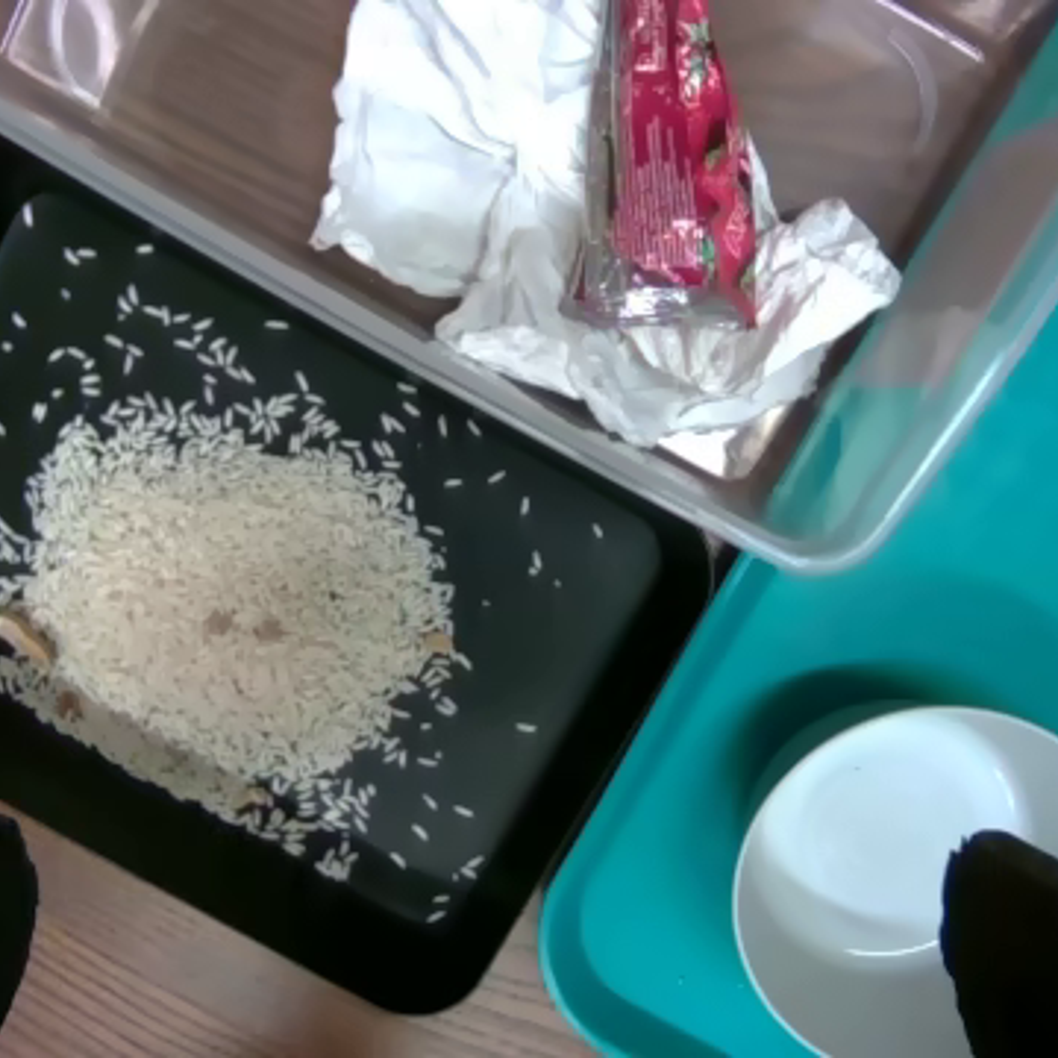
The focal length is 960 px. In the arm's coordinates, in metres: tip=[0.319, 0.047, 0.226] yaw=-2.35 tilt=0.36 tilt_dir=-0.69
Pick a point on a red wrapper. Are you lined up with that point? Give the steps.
Red wrapper: pixel (671, 239)
Spot straight below the gripper: (514, 568)
Error right in the image ~ 0.042 m
Error up in the image ~ 0.097 m
Image right, in the arm's axes = (cos(yaw), sin(yaw)) = (cos(-2.35), sin(-2.35)) = (-0.703, -0.711)
Image up, in the arm's axes = (-sin(yaw), cos(yaw)) = (0.711, -0.703)
Move = error right * image right + error up * image up = 0.042 * (-0.703, -0.711) + 0.097 * (0.711, -0.703) = (0.039, -0.098) m
Target = tip + move = (0.319, 0.047) + (0.039, -0.098) = (0.358, -0.051) m
Length of the move = sqrt(0.039**2 + (-0.098)**2) = 0.105 m
Lined up (within 0.02 m)? 0.105 >= 0.02, so no
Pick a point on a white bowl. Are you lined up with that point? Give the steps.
White bowl: pixel (938, 774)
Spot straight below the gripper: (514, 568)
Error right in the image ~ 0.145 m
Error up in the image ~ -0.068 m
Image right, in the arm's axes = (cos(yaw), sin(yaw)) = (cos(-2.35), sin(-2.35)) = (-0.703, -0.711)
Image up, in the arm's axes = (-sin(yaw), cos(yaw)) = (0.711, -0.703)
Move = error right * image right + error up * image up = 0.145 * (-0.703, -0.711) + (-0.068) * (0.711, -0.703) = (-0.150, -0.055) m
Target = tip + move = (0.319, 0.047) + (-0.150, -0.055) = (0.169, -0.008) m
Length of the move = sqrt((-0.150)**2 + (-0.055)**2) = 0.160 m
Lined up (within 0.02 m)? 0.160 >= 0.02, so no
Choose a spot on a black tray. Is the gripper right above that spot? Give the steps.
Black tray: pixel (368, 944)
Spot straight below the gripper: (514, 568)
Error right in the image ~ -0.049 m
Error up in the image ~ -0.133 m
Image right, in the arm's axes = (cos(yaw), sin(yaw)) = (cos(-2.35), sin(-2.35)) = (-0.703, -0.711)
Image up, in the arm's axes = (-sin(yaw), cos(yaw)) = (0.711, -0.703)
Move = error right * image right + error up * image up = -0.049 * (-0.703, -0.711) + (-0.133) * (0.711, -0.703) = (-0.060, 0.128) m
Target = tip + move = (0.319, 0.047) + (-0.060, 0.128) = (0.259, 0.175) m
Length of the move = sqrt((-0.060)**2 + 0.128**2) = 0.141 m
Lined up (within 0.02 m)? 0.141 >= 0.02, so no
